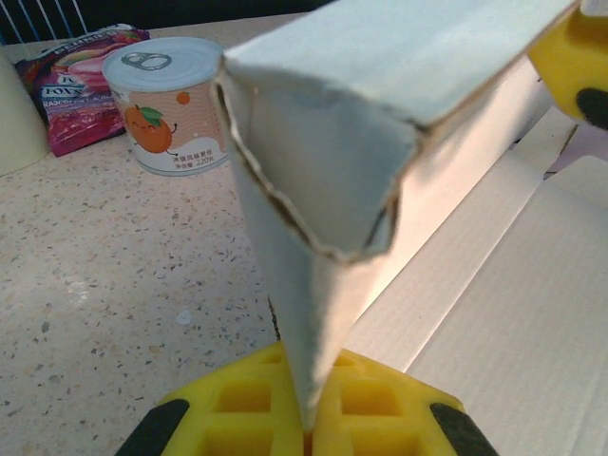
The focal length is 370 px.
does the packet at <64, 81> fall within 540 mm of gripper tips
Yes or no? Yes.
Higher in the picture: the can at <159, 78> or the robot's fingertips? In the picture, the can at <159, 78> appears higher than the robot's fingertips.
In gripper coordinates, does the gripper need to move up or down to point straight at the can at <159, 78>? It's up.
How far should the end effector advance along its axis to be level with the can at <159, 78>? It's 16.4 cm.
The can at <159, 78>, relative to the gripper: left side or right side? For the can at <159, 78>, it's left.
